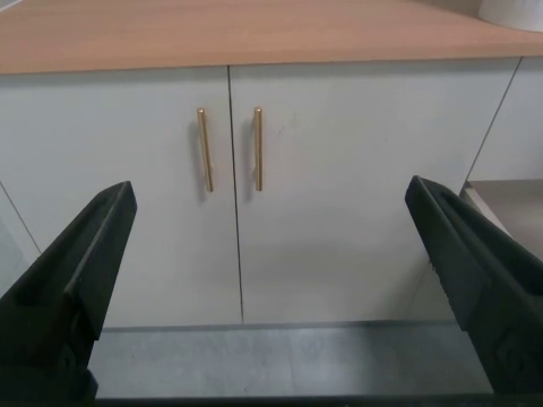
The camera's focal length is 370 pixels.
Does the surface at (x=213, y=274) appear closer to the camera than the cupboard doors located at (x=229, y=170) in this picture? (yes/no) Answer: No.
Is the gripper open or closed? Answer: The gripper is open.
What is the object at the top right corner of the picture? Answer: A whitish, rounded object, partly visible
Is the camera closer to the surface at (x=46, y=231) than to the surface at (x=516, y=205)? (yes/no) Answer: Yes.
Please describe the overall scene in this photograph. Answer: The photograph shows a white cabinet with two closed doors, each fitted with a vertical gold-coloured handle, beneath a wood-toned countertop. A grey floor is visible below, and an open drawer appears to extend at the right. Two dark gripper fingers frame the view on the left and right.
Figure out whether the surface at (x=510, y=26) or the surface at (x=231, y=270) is nearer the camera. Answer: The surface at (x=510, y=26).
